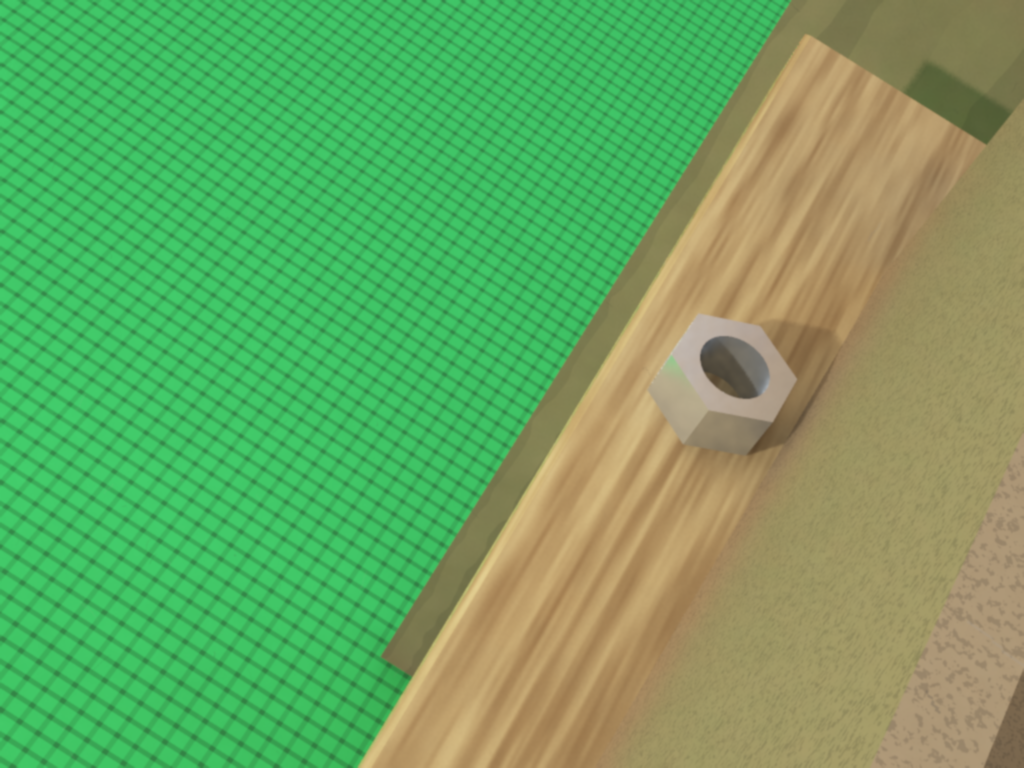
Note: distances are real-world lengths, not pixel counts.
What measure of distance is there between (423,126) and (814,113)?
32.30 inches

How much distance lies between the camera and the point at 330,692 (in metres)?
1.113

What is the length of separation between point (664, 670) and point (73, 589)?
2.359 ft

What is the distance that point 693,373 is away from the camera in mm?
501

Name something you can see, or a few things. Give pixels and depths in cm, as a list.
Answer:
- nut [736,365]: 52.1 cm

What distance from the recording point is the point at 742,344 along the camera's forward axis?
0.515 meters

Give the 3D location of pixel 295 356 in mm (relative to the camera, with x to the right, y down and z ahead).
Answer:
(-142, -18, 1243)

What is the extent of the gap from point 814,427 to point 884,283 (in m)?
0.093

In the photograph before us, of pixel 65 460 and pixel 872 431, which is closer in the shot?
pixel 872 431

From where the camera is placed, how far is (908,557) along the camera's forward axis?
9.89 inches

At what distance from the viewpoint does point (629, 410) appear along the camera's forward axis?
50.9cm

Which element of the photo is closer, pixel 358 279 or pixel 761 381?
pixel 761 381

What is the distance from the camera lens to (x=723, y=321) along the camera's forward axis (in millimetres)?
516

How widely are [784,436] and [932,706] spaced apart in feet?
1.050

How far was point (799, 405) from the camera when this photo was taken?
0.531 m

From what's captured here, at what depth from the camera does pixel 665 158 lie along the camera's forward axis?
4.836 feet

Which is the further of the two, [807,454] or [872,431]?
[807,454]

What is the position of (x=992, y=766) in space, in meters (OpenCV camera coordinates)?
(0.121, 0.097, 0.479)
